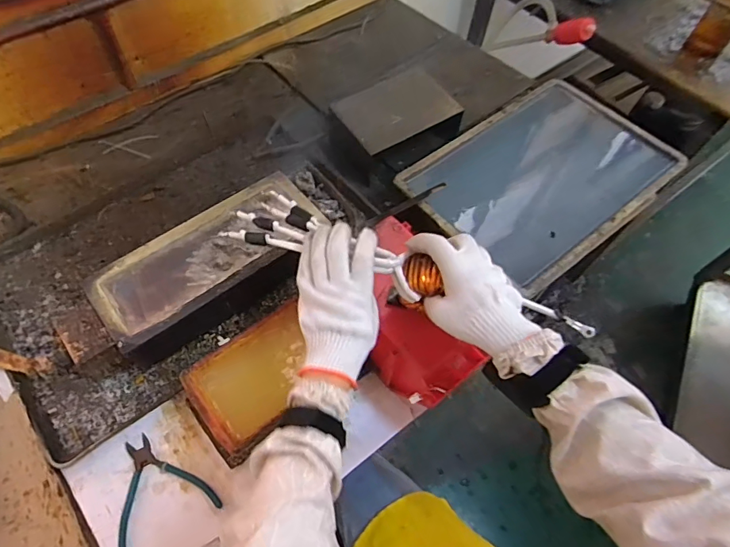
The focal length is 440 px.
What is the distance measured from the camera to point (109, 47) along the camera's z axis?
0.84m

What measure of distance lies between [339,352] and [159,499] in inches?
12.88

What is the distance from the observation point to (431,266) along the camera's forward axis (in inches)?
19.13

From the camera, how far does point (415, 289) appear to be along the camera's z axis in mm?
484

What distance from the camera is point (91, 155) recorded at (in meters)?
0.85

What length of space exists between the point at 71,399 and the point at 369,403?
1.384 ft

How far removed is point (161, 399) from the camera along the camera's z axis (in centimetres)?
57.3

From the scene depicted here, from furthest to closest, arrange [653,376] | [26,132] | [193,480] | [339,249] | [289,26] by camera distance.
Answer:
[653,376] → [289,26] → [26,132] → [193,480] → [339,249]

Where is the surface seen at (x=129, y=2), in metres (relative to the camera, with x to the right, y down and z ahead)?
(-0.435, -0.493, 0.823)

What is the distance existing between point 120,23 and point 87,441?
0.75 metres

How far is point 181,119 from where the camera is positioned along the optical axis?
0.92m

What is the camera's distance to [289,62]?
1046 millimetres

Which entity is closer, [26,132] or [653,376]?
[26,132]

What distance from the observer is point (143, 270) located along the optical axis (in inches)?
24.01

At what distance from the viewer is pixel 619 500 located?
36.6 cm

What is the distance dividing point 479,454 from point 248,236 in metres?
1.14

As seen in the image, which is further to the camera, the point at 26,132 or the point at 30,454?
the point at 26,132

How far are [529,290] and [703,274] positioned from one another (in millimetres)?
1527

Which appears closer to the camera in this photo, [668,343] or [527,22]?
[527,22]

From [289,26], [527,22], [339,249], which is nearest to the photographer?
[339,249]

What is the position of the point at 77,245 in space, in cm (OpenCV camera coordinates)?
(-49.1, -4.6, 72.3)

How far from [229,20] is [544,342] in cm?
96.8

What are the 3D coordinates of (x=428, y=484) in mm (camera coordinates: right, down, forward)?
(189, 647, 1297)
